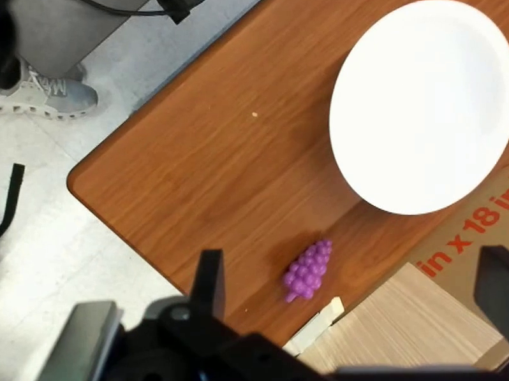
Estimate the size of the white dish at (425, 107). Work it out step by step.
Physical size ~ 21.6 cm
Edge pixels: (374, 206), (473, 8)
Size in the image = sqrt((473 - 374)**2 + (206 - 8)**2) = 221 px
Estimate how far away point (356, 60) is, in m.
0.439
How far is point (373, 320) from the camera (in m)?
0.577
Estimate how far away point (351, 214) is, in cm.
56.4
